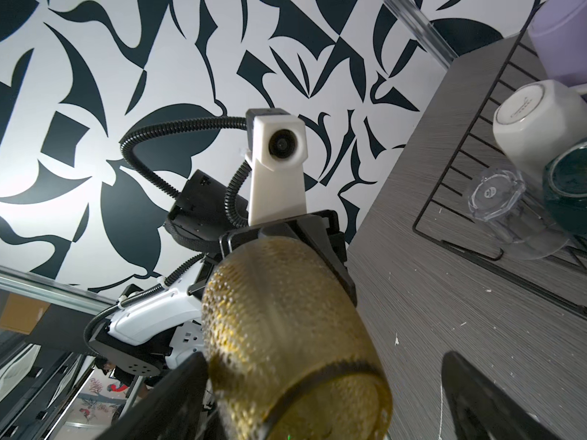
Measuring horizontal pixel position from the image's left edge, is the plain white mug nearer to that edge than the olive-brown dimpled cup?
no
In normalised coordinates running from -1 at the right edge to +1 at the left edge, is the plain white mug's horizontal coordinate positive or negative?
negative
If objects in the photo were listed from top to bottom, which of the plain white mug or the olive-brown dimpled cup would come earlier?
the plain white mug
